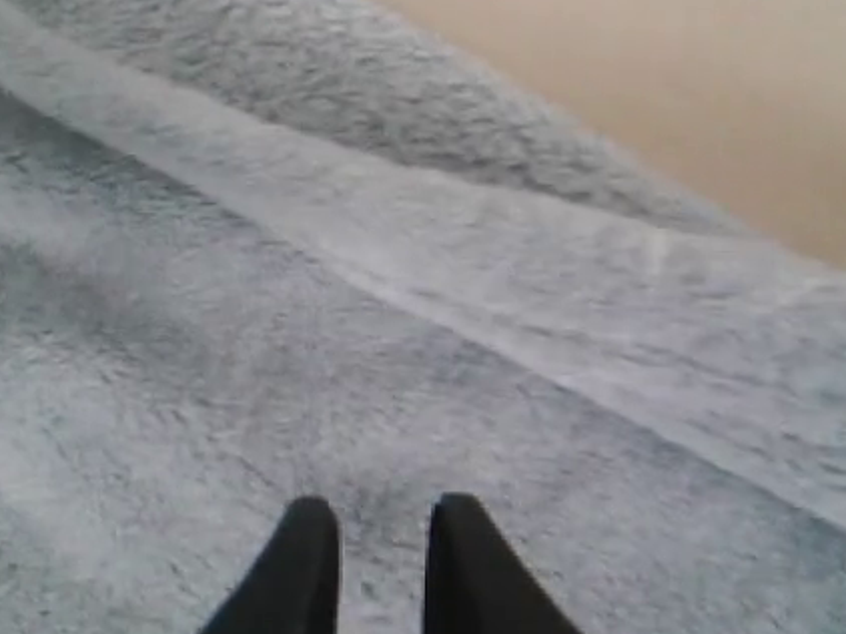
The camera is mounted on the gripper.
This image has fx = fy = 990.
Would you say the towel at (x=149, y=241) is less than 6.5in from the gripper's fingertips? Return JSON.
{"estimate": true}
